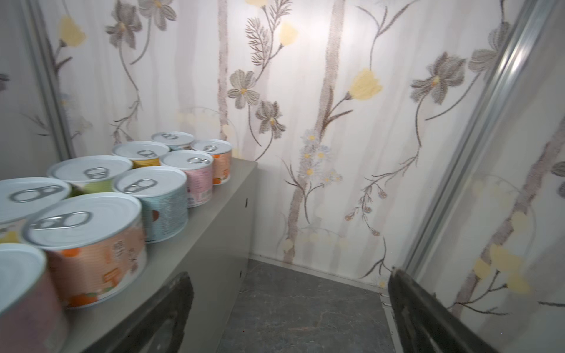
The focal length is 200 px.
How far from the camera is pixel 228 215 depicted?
0.36 metres

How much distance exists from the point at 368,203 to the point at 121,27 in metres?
0.85

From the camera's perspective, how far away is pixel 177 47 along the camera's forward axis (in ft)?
1.81

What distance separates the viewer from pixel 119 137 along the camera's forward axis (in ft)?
2.19

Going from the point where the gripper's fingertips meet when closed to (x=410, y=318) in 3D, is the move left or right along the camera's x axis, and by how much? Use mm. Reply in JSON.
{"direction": "right", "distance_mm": 49}

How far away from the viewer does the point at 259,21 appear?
505mm

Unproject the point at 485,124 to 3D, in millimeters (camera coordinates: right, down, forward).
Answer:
(455, -98, 466)

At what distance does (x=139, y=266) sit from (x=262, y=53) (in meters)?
0.51

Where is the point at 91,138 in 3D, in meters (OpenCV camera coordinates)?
(-0.681, -0.099, 0.683)

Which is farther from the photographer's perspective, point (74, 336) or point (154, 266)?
point (154, 266)

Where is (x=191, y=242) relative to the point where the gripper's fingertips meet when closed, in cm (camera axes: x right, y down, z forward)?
(-12.1, 3.4, 15.3)

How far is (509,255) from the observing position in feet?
1.22

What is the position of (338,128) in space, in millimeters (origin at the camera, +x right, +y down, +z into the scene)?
(136, -107, 562)

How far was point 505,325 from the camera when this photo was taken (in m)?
0.35

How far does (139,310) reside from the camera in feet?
0.22

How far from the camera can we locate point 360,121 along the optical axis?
0.55 meters

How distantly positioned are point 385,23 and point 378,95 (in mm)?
150

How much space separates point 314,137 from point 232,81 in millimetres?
276

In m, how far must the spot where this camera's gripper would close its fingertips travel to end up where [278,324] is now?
0.53

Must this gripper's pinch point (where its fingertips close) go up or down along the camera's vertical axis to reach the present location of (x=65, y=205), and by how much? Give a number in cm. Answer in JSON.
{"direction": "up", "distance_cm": 1.9}

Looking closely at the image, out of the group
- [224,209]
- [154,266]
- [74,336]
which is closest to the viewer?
[74,336]

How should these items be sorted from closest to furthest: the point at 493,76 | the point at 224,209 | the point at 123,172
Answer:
the point at 123,172, the point at 224,209, the point at 493,76

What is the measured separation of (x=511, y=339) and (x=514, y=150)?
0.33 m

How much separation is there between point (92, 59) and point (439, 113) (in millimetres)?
983

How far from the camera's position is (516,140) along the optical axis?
1.318 feet

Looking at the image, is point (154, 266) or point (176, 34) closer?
point (154, 266)

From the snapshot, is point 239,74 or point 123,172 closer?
point 123,172
